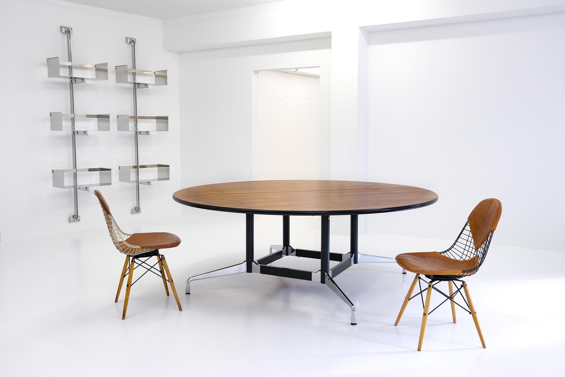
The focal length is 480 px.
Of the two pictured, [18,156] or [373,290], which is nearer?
[373,290]

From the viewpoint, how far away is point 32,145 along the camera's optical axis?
5.34 meters

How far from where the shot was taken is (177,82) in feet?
22.7

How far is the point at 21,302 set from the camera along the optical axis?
3.33 metres

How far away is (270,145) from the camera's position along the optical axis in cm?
807

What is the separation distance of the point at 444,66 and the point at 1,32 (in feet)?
15.4

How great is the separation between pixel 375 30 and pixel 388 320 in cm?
354

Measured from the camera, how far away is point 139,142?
6477 millimetres

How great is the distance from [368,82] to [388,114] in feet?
1.47

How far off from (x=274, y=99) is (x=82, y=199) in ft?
11.8

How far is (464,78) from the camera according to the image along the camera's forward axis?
16.5 feet

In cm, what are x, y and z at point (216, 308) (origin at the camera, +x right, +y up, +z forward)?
(-44, -81, 322)

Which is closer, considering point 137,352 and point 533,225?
point 137,352

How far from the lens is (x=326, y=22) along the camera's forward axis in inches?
213

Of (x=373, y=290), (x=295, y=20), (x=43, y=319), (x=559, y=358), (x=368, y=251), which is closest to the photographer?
(x=559, y=358)

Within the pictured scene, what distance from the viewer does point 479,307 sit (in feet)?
10.6

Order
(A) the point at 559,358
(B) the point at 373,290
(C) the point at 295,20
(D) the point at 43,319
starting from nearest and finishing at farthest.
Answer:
(A) the point at 559,358 < (D) the point at 43,319 < (B) the point at 373,290 < (C) the point at 295,20

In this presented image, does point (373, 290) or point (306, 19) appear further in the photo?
point (306, 19)

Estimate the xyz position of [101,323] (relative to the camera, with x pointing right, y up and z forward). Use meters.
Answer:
(-1.11, -0.83, 2.96)

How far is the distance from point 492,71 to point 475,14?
61 centimetres

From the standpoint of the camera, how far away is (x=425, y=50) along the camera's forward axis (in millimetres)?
5199

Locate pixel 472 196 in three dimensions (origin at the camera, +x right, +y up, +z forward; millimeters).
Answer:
(2031, -82, 5121)

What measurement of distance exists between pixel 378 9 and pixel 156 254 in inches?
140
